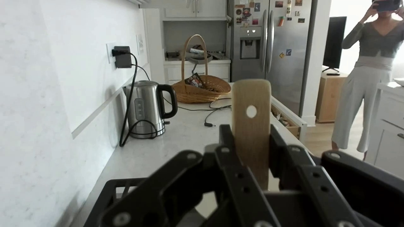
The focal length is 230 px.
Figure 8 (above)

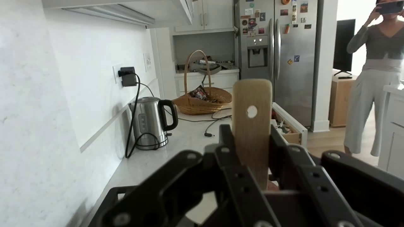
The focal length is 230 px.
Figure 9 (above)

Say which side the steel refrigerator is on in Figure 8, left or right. right
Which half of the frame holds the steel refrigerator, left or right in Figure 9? right
